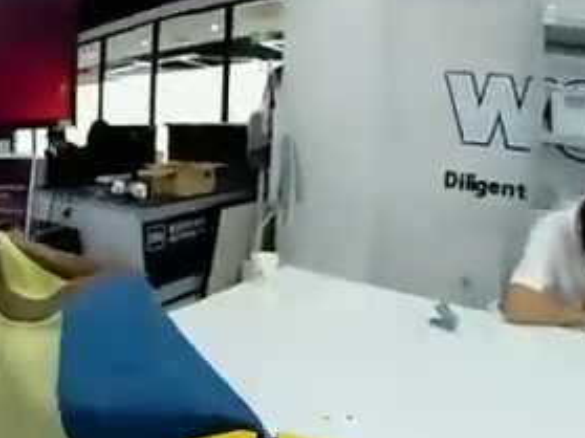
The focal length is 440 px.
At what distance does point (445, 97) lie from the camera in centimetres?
263.1

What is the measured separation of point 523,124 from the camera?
7.873 feet

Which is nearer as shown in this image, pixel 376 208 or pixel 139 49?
pixel 376 208

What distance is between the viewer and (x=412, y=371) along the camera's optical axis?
0.781 m

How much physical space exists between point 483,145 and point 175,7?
3.428 meters

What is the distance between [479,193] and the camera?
2606 mm

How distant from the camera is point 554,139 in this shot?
1.800 m

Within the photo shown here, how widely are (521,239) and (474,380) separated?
205.8 cm

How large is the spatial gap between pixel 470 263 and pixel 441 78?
118.3cm

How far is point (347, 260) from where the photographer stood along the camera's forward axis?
9.505 ft

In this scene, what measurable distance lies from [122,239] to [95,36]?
3.807 meters

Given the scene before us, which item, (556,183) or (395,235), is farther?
(395,235)

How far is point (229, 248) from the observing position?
2.903 meters

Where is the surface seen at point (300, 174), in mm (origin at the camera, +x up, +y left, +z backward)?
(293, -58, -2959)

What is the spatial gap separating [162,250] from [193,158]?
170.9 cm

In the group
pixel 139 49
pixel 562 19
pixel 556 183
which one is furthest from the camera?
pixel 139 49

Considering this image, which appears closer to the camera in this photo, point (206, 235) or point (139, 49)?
point (206, 235)

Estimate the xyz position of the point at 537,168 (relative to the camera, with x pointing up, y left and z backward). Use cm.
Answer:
(30.8, -148.0, -237.4)

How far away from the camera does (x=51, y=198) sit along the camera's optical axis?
267.8cm

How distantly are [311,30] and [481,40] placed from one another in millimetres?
1113

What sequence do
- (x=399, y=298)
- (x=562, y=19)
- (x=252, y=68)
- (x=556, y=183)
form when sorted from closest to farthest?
(x=399, y=298), (x=562, y=19), (x=556, y=183), (x=252, y=68)

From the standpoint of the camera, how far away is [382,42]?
8.540ft

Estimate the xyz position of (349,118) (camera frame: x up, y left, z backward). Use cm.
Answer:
(63.5, -36.3, -274.8)
